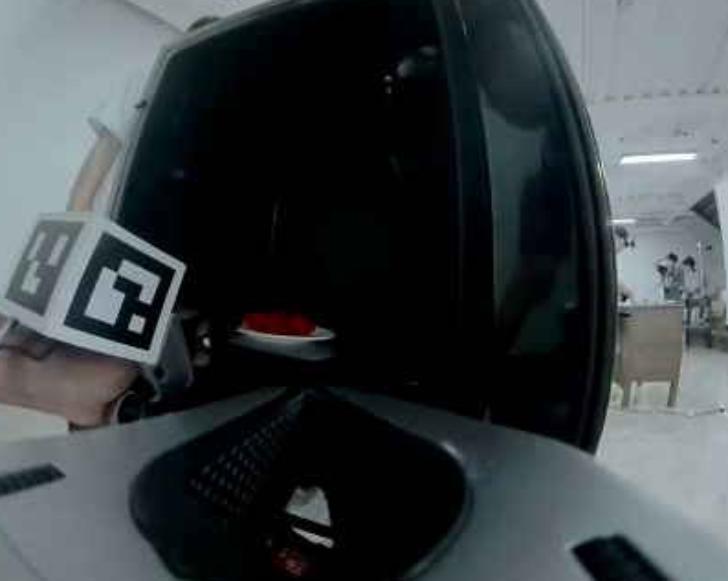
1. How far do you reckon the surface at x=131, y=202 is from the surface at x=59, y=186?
around 163.3 cm
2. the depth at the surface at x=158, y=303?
around 12.3 cm
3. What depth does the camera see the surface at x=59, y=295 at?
around 7.5 cm
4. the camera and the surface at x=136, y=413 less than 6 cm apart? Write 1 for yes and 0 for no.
0
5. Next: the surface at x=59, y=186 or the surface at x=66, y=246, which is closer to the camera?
the surface at x=66, y=246
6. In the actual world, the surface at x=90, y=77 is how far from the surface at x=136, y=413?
around 215.7 cm
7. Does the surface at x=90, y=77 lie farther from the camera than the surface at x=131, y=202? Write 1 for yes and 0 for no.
1
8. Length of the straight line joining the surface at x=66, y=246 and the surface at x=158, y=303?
around 5.5 cm
